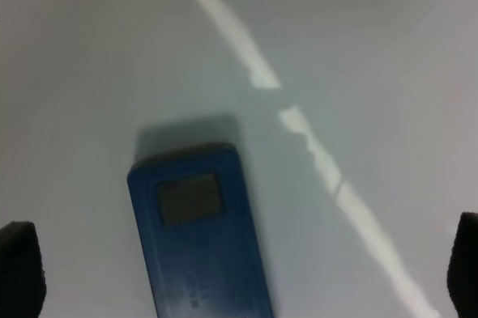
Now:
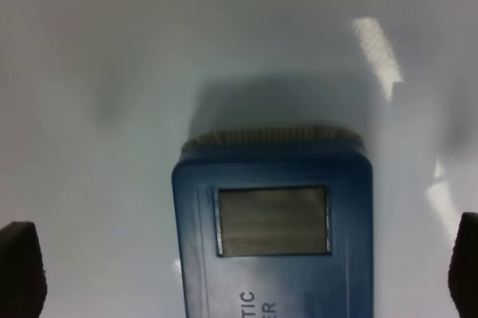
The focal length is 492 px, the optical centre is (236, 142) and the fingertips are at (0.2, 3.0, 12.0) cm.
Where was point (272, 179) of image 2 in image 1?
[186, 171]
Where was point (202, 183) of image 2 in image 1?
[147, 180]
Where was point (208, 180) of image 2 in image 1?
[150, 178]
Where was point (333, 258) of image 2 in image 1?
[225, 212]
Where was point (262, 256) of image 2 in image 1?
[187, 221]
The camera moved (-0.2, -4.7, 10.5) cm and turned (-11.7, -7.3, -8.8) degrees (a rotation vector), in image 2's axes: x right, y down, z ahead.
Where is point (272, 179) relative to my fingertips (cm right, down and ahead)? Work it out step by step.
Match in image 1: (186, 171)
Lens distortion: small
Corrected for the turn = (186, 171) rotated by (11.7, 7.3, 8.8) degrees = (253, 67)
Disparity in y = 67 - 179 = -112 px
Pixels from centre = 67 - 142 = -75 px
Depth = (focal length * move down - pixels from centre * move ahead) / disparity = (492 * (-4.7) - (-75) * 10.5) / (-112) = (-2312.4 - (-787.5)) / (-112) = -1524.9 / (-112) = 13.6 cm
Right of the camera = (x - centre x) * depth / focal length = (272 - 236) * 13.6 / 492 = 1.0 cm
Down from the camera = (y - centre y) * depth / focal length = (179 - 142) * 13.6 / 492 = 1.0 cm
Offset = (right, down, depth) - fingertips = (1.0, 1.0, 13.6) - (0.2, 3.0, 12.0) = (0.8, -2.0, 1.6) cm
Is that point where the fingertips would close? no
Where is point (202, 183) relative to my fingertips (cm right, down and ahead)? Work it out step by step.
Match in image 1: (147, 180)
Lens distortion: small
Corrected for the turn = (147, 180) rotated by (11.7, 7.3, 8.8) degrees = (213, 70)
Disparity in y = 70 - 183 = -113 px
Pixels from centre = 70 - 142 = -72 px
Depth = (focal length * move down - pixels from centre * move ahead) / disparity = (492 * (-4.7) - (-72) * 10.5) / (-113) = (-2312.4 - (-756)) / (-113) = -1556.4 / (-113) = 13.8 cm
Right of the camera = (x - centre x) * depth / focal length = (202 - 236) * 13.8 / 492 = -1.0 cm
Down from the camera = (y - centre y) * depth / focal length = (183 - 142) * 13.8 / 492 = 1.2 cm
Offset = (right, down, depth) - fingertips = (-1.0, 1.2, 13.8) - (0.2, 3.0, 12.0) = (-1.2, -1.8, 1.8) cm
Is that point where the fingertips would close? no
